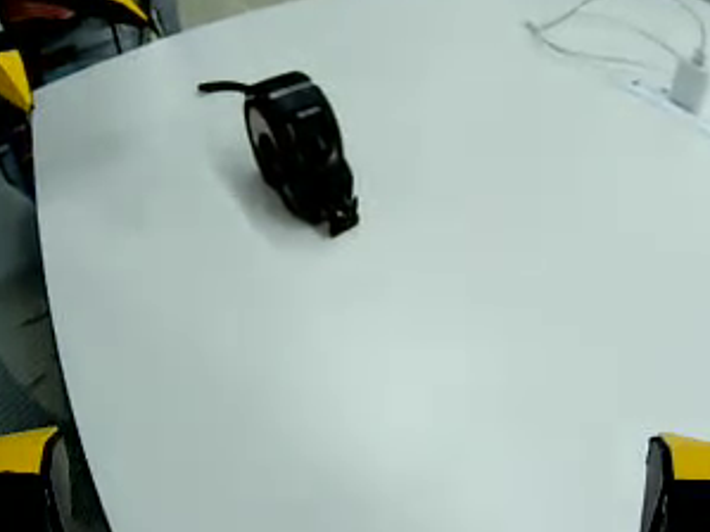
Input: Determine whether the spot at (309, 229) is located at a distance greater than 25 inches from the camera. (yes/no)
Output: no
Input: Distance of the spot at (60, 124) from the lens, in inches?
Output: 18.6 inches
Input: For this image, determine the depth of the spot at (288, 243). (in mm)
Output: 321 millimeters
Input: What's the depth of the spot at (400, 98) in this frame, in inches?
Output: 17.0 inches
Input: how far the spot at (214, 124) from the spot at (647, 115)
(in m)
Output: 0.406 meters
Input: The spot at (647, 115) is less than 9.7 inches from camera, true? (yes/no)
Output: no
